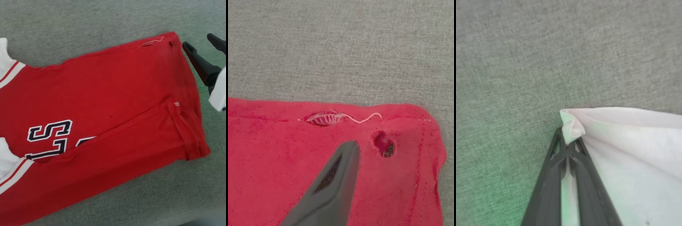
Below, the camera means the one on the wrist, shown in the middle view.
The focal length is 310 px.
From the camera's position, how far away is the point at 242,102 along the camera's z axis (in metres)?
0.202

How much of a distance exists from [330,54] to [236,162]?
81 mm

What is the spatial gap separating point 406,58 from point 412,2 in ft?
0.156

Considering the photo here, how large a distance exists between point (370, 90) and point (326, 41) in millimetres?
50

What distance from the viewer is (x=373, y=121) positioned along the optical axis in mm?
170

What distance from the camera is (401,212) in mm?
144

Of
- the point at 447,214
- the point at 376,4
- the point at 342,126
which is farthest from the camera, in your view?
the point at 376,4

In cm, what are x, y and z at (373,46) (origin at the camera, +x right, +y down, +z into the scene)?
(2.0, -4.2, 19.7)

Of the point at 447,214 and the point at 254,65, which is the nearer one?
the point at 447,214

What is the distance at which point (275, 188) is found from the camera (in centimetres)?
17.4

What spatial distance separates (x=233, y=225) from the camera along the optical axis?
0.174 m

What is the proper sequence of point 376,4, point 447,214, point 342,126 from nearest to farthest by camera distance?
point 447,214, point 342,126, point 376,4

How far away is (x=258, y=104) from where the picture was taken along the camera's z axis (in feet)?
0.650

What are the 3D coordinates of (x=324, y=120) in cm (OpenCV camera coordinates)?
(-0.8, 0.4, 18.1)

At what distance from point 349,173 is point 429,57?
113 millimetres

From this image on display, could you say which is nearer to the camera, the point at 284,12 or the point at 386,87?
the point at 386,87

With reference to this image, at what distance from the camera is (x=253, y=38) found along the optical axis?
229 millimetres

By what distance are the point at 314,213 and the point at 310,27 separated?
16.2 centimetres

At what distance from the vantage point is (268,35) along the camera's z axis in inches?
8.91

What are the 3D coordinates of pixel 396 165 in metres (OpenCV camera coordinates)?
(0.027, 0.025, 0.150)

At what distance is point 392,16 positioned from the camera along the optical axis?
0.204 meters

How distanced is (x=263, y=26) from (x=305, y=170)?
0.374 feet
